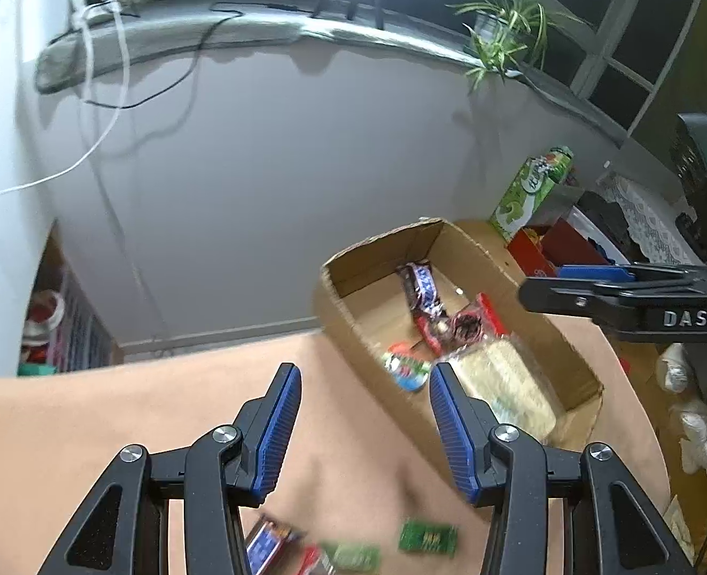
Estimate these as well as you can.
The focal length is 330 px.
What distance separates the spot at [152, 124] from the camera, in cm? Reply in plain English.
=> The spot at [152, 124] sits 40.3 cm from the camera.
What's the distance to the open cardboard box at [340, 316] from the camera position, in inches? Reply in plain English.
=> The estimated depth of the open cardboard box at [340, 316] from the camera is 9.4 in.
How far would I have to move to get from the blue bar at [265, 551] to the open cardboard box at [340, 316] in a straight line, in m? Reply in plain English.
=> In the real scene, the blue bar at [265, 551] and the open cardboard box at [340, 316] are separated by 0.177 m, point to point.
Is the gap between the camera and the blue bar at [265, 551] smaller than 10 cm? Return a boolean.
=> False
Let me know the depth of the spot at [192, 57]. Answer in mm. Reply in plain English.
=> The spot at [192, 57] is at a depth of 345 mm.
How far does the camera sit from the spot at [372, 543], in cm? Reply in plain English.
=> The distance between the lens and the spot at [372, 543] is 18.6 cm.
